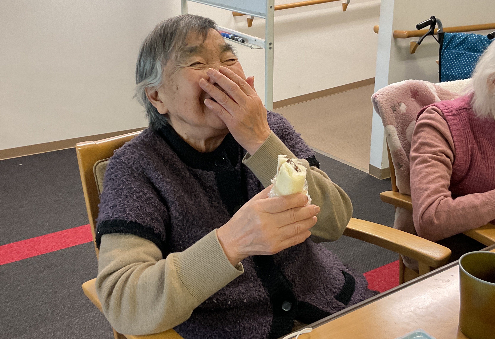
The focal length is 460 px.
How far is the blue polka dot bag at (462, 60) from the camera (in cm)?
245.1
